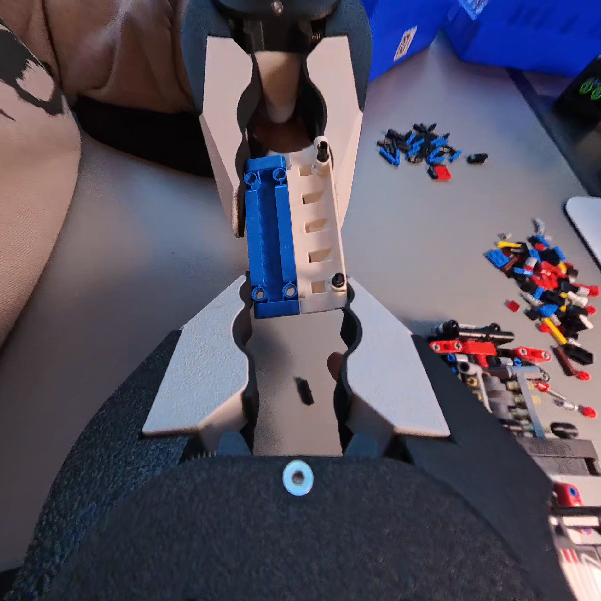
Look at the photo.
Identify the one closer to the camera: the surface at (234, 508) or the surface at (571, 572).
Answer:
the surface at (234, 508)
Identify the one closer to the camera: the surface at (452, 311) or the surface at (78, 428).
Answer:
the surface at (78, 428)
Identify the one closer to the camera: the surface at (216, 294) or the surface at (434, 430).
Answer:
the surface at (434, 430)
Measure the straight-line distance from the surface at (452, 311) to the surface at (234, 508). Give it in mm.
Answer:
222 mm
Give the depth of the surface at (215, 269) relative to the camera. Give it in mm.
Answer:
204 mm
How far apart are the surface at (78, 428) and the surface at (571, 572) in real space, point to point? Give it in mm.
Answer:
236 mm
